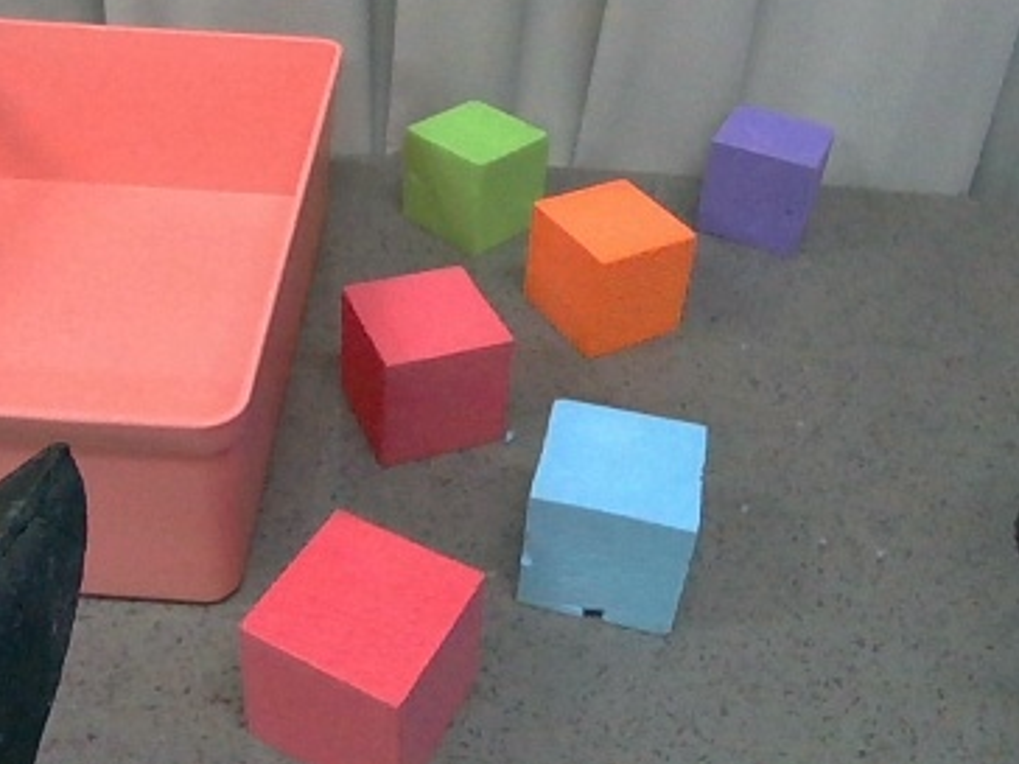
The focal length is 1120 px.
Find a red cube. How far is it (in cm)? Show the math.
Location: (426, 345)
Edges: (412, 276), (445, 452)
Apparent span = √((445 − 412)² + (452 − 276)²) = 179 px
Physical span ≈ 8.1 cm
Distance from the camera = focal length × physical span ÷ apparent span = 1120 × 8.1 ÷ 179 = 50.7 cm
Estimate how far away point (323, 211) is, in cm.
62.6
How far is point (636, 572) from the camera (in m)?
0.414
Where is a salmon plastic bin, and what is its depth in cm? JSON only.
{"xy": [34, 233], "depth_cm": 64.5}
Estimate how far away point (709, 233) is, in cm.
69.2
